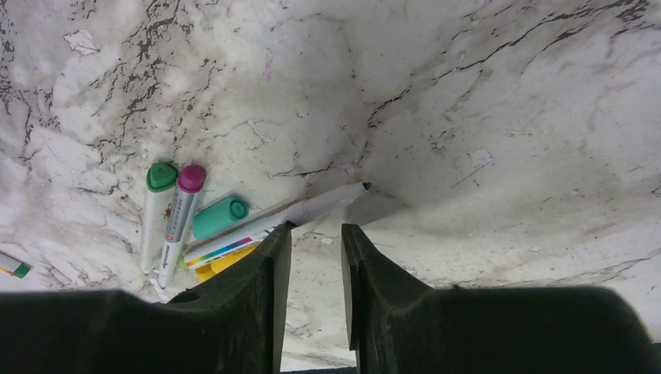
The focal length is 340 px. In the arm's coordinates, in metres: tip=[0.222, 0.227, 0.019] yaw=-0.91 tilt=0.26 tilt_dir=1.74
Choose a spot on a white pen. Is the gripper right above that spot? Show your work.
White pen: at (309, 209)
Going straight down, the gripper lands at: (322, 217)
Error right in the image ≈ -0.005 m
Error up in the image ≈ 0.009 m
Image right, in the arm's axes = (cos(yaw), sin(yaw)) = (cos(-0.91), sin(-0.91)) = (0.614, -0.790)
Image up, in the arm's axes = (-sin(yaw), cos(yaw)) = (0.790, 0.614)
Move = error right · image right + error up · image up = -0.005 · (0.614, -0.790) + 0.009 · (0.790, 0.614) = (0.004, 0.009) m
Goal = tip + move = (0.222, 0.227) + (0.004, 0.009) = (0.226, 0.236) m
Distance to move = √(0.004² + 0.009²) = 0.010 m
Lined up (within 0.02 m)? 0.010 < 0.02, so yes
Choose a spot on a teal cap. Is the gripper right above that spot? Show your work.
Teal cap: at (227, 210)
Going straight down, the gripper lands at: (322, 217)
Error right in the image ≈ -0.042 m
Error up in the image ≈ 0.003 m
Image right, in the arm's axes = (cos(yaw), sin(yaw)) = (cos(-0.91), sin(-0.91)) = (0.614, -0.790)
Image up, in the arm's axes = (-sin(yaw), cos(yaw)) = (0.790, 0.614)
Move = error right · image right + error up · image up = -0.042 · (0.614, -0.790) + 0.003 · (0.790, 0.614) = (-0.023, 0.035) m
Goal = tip + move = (0.222, 0.227) + (-0.023, 0.035) = (0.199, 0.262) m
Distance to move = √((-0.023)² + 0.035²) = 0.042 m
Lined up (within 0.02 m)? 0.042 ≥ 0.02, so no
